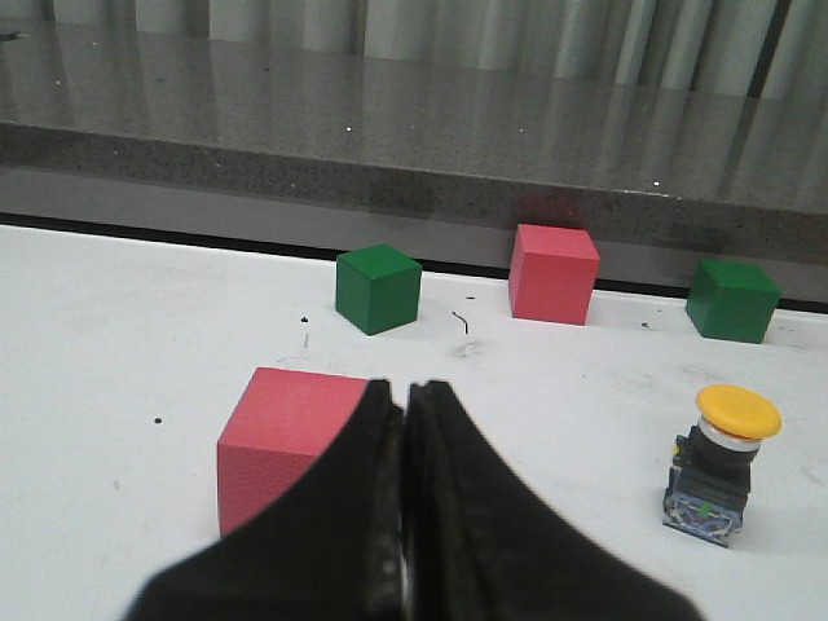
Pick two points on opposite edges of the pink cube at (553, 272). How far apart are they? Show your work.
Actual span ~ 7.8 cm
Edge pixels: (548, 319), (559, 228)
Span in pixels = sqrt((559 - 548)**2 + (319 - 228)**2) = 92 px
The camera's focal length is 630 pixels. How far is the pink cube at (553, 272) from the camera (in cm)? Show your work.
Depth = focal length * actual span / span in pixels = 630 * 7.8 / 92 = 53.4 cm
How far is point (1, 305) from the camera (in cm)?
46.9
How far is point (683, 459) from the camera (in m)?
0.326
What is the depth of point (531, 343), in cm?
48.9
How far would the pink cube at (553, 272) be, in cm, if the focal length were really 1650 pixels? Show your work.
Depth = focal length * actual span / span in pixels = 1650 * 7.8 / 92 = 139.9 cm
